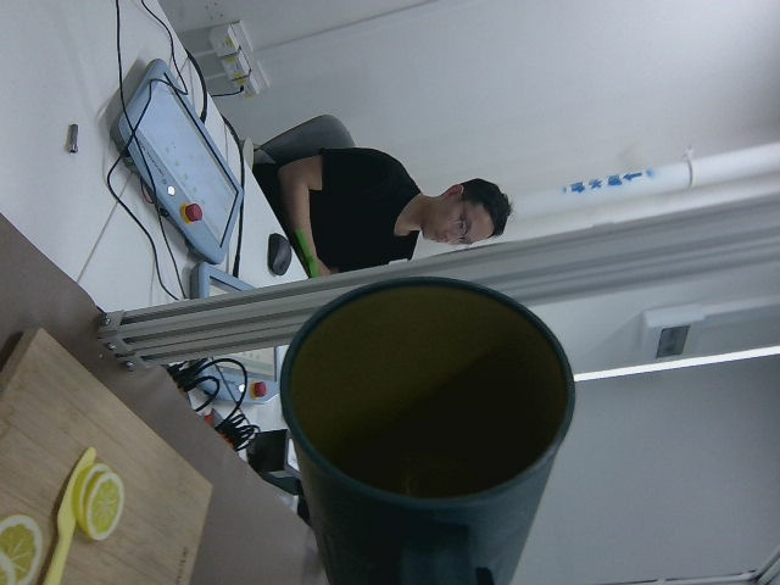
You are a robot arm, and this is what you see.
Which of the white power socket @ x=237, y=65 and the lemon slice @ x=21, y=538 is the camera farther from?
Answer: white power socket
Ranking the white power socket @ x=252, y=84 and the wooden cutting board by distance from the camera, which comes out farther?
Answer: white power socket
